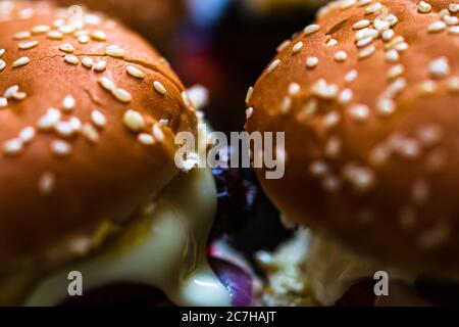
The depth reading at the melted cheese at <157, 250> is 154 millimetres.
